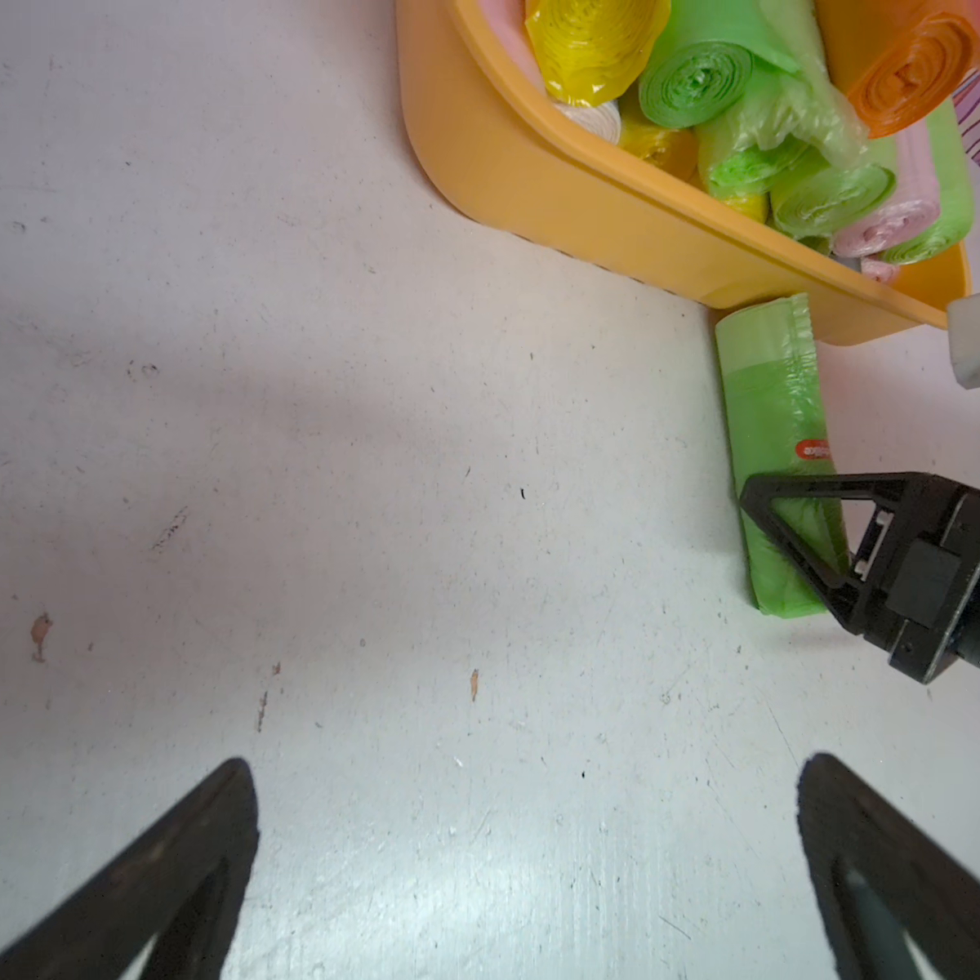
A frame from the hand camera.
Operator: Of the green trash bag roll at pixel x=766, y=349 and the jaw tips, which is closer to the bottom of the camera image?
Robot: The jaw tips are nearer the bottom of the camera image than the green trash bag roll at pixel x=766, y=349.
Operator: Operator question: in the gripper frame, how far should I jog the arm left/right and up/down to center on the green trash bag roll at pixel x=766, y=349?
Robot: To center the green trash bag roll at pixel x=766, y=349 on the tool axis, the gripper moves 4.7 inches to the right and 0.9 inches up.
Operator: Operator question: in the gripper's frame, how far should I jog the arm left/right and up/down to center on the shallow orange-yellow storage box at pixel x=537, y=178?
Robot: The sideways and vertical offset from the gripper's axis to the shallow orange-yellow storage box at pixel x=537, y=178 is 0.2 inches to the right and 3.5 inches up.
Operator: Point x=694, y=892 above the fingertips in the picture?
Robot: No.
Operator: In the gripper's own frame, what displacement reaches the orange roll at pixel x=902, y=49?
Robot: Measured from the fingertips in the gripper frame, the orange roll at pixel x=902, y=49 lies 5.3 inches to the right, 5.1 inches up and 6.9 inches forward.
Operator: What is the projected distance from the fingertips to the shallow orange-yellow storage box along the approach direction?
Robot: About 5.7 inches along the axis.
